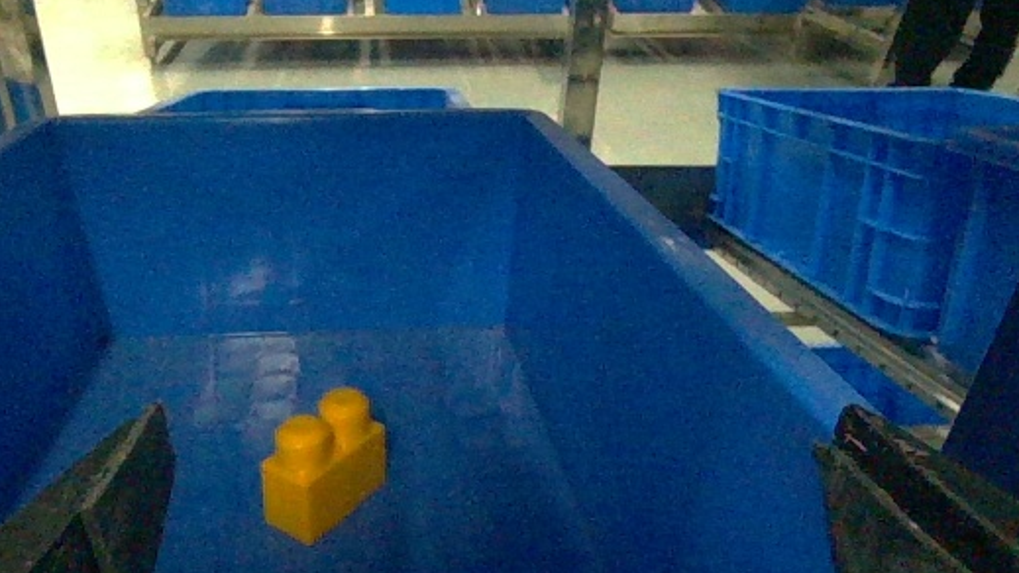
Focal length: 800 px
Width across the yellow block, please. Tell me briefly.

About 7.4 cm, judging by the image.

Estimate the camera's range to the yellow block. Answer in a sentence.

It's about 38.8 cm away.

